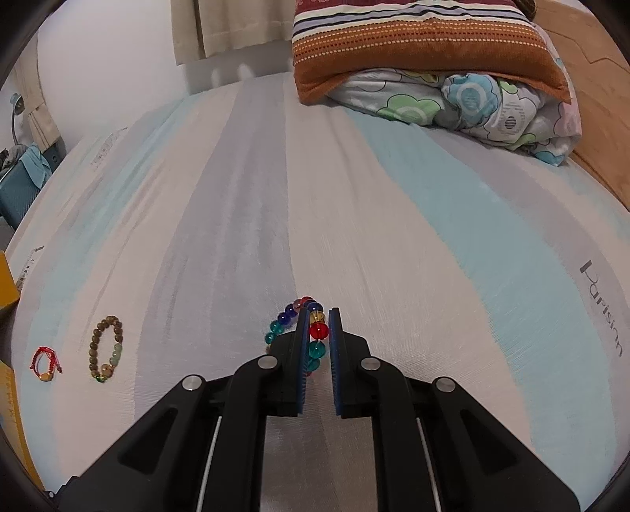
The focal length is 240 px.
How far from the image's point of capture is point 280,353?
86 mm

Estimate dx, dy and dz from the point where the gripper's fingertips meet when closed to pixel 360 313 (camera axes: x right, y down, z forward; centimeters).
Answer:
(2.9, 0.7, 5.3)

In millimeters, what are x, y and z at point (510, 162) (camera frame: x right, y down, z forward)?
(387, -193, 357)

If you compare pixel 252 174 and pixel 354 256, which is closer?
pixel 354 256

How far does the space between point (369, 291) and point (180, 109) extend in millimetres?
868

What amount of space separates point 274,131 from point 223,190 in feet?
0.690

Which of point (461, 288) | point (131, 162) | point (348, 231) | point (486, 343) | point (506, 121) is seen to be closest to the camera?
point (486, 343)

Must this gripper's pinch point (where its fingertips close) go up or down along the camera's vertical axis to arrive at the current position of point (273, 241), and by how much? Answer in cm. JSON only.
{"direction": "up", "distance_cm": 5.2}

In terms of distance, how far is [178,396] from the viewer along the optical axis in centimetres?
5.4

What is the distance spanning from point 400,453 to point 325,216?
0.237 meters

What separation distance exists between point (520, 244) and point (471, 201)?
0.088 m

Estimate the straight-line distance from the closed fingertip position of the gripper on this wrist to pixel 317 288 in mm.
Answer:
70

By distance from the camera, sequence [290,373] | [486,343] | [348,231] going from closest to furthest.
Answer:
[290,373] < [486,343] < [348,231]

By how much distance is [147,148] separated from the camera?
47.3 cm

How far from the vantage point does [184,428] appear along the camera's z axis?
0.143 feet

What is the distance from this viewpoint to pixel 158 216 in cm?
28.3

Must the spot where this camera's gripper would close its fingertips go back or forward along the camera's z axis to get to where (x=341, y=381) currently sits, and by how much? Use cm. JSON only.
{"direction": "back", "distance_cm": 5.9}

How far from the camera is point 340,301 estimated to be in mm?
190

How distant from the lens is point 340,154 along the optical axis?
14.18 inches

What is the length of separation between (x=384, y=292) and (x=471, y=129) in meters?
0.477

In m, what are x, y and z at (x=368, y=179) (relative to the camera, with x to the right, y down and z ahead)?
(0.062, -0.103, 0.308)

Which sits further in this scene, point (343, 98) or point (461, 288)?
point (343, 98)

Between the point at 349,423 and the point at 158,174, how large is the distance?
487mm

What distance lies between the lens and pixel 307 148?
0.378 metres

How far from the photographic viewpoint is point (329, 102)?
1.784 feet

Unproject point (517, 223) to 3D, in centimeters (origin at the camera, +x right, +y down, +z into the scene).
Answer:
(25.6, -4.4, 23.8)

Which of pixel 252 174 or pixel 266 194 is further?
pixel 252 174
